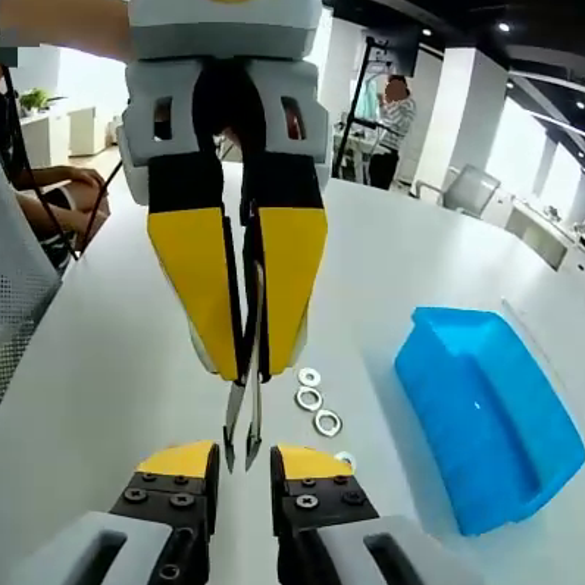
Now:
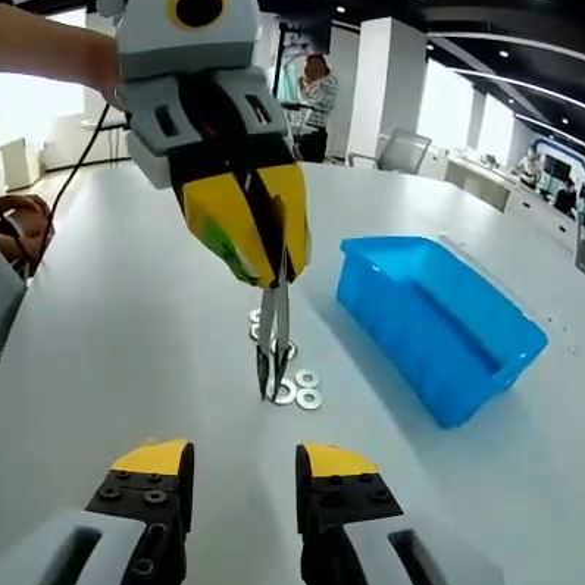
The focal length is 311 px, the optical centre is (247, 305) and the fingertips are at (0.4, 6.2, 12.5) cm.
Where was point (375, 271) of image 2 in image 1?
[439, 346]
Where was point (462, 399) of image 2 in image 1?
[491, 512]
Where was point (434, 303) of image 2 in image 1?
[489, 391]
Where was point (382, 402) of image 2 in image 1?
[411, 491]
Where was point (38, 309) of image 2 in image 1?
[71, 307]
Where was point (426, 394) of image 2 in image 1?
[458, 501]
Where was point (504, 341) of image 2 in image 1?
[545, 444]
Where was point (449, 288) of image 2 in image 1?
[505, 373]
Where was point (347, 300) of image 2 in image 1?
[404, 374]
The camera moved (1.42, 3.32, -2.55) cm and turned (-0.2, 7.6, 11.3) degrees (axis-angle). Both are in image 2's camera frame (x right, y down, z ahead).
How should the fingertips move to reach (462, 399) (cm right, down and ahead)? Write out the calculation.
Same point in image 1: (491, 512)
Lens distortion: too large to triangulate
Depth ≈ 14.4 cm
Right of the camera ≈ 12.5 cm
Down from the camera ≈ 5.5 cm
Offset = (right, down, depth) - fingertips = (12.5, 5.5, 14.4) - (0.4, 6.2, 12.5) = (12.1, -0.7, 1.9) cm
Between the fingers? no
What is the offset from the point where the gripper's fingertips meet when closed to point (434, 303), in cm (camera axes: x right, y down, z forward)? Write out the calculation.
Same point in image 1: (489, 391)
Lens distortion: too large to triangulate
Depth ≈ 26.8 cm
Right of the camera ≈ 18.5 cm
Down from the camera ≈ -0.2 cm
Offset = (right, down, depth) - fingertips = (18.5, -0.2, 26.8) - (0.4, 6.2, 12.5) = (18.1, -6.4, 14.3) cm
Between the fingers? no
